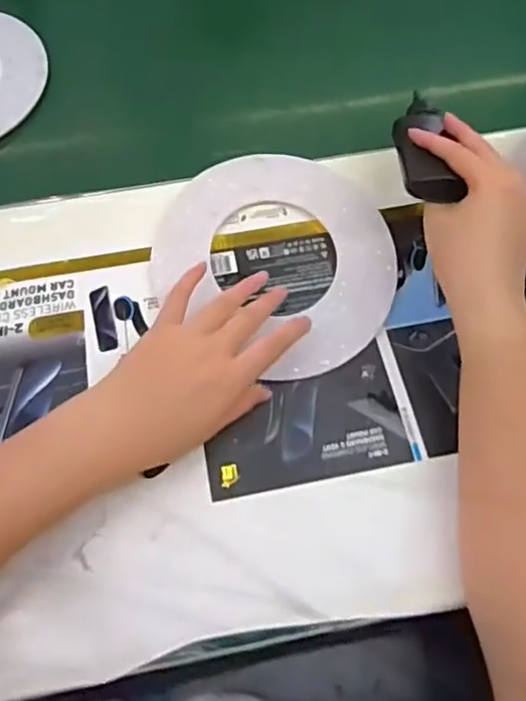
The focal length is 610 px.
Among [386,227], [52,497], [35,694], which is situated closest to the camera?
[52,497]

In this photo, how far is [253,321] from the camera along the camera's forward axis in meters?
0.446

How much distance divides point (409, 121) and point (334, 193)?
0.290 feet

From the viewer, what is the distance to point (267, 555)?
0.454 metres

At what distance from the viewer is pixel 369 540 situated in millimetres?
451

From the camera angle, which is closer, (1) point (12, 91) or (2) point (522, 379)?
(2) point (522, 379)

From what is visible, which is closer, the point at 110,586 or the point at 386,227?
the point at 110,586

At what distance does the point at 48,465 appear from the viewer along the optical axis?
1.251 ft

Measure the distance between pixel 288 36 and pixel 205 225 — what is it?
18.22 inches

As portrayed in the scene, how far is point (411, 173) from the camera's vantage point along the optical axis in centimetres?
44.0

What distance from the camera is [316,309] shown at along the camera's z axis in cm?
48.8

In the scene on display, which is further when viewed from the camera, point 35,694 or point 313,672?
point 313,672

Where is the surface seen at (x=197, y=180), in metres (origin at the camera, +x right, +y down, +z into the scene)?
(-0.057, -0.149, 0.507)

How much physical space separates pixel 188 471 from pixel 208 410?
0.209ft

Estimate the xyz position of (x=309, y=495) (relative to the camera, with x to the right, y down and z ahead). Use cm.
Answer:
(2.9, 8.9, 46.0)

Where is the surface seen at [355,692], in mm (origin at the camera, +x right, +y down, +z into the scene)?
(65, 236, 540)

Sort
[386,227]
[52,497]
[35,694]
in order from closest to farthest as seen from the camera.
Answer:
1. [52,497]
2. [35,694]
3. [386,227]

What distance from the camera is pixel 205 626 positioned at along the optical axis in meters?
0.443

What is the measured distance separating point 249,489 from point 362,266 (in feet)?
0.613

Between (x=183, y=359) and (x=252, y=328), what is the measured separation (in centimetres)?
6.3

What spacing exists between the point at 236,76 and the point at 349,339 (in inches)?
19.65

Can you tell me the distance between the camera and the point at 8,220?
50.3cm

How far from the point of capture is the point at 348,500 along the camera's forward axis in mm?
457
